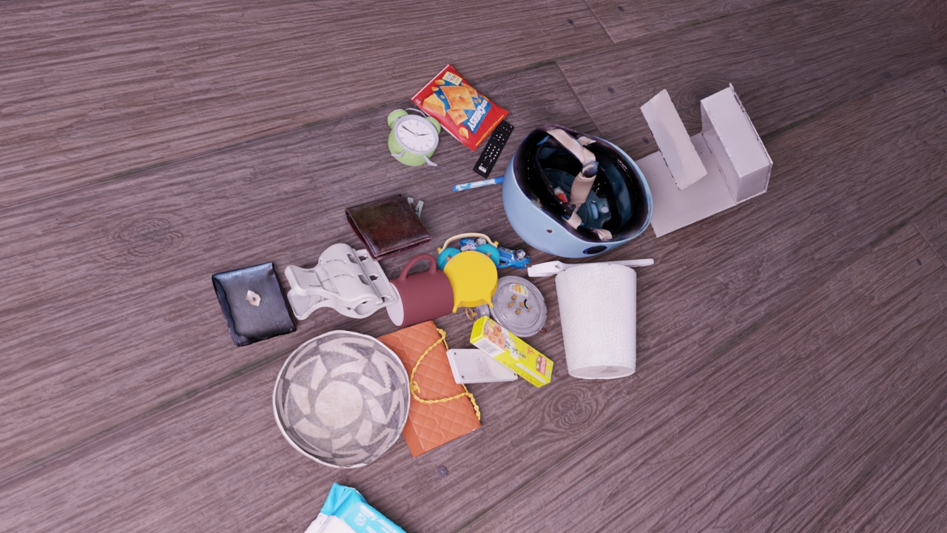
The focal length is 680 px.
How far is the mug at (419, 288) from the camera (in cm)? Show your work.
Edges: (420, 253), (420, 322)
Physical size ≈ 10.3 cm
Size in pixels = 322 - 253 = 69 px
Depth = focal length · physical size / size in pixels = 680 · 10.3 / 69 = 101.5 cm
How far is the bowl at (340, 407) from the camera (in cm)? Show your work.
Edges: (272, 398), (410, 398)
Physical size ≈ 18.5 cm
Size in pixels = 410 - 272 = 138 px
Depth = focal length · physical size / size in pixels = 680 · 18.5 / 138 = 91.2 cm
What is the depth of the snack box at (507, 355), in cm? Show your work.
Edges: (472, 325), (551, 378)
Physical size ≈ 14.6 cm
Size in pixels = √((551 - 472)² + (378 - 325)²) = 95 px
Depth = focal length · physical size / size in pixels = 680 · 14.6 / 95 = 104.5 cm
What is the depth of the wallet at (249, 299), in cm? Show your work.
Edges: (242, 268), (265, 339)
Physical size ≈ 10.5 cm
Size in pixels = √((265 - 242)² + (339 - 268)²) = 75 px
Depth = focal length · physical size / size in pixels = 680 · 10.5 / 75 = 95.2 cm
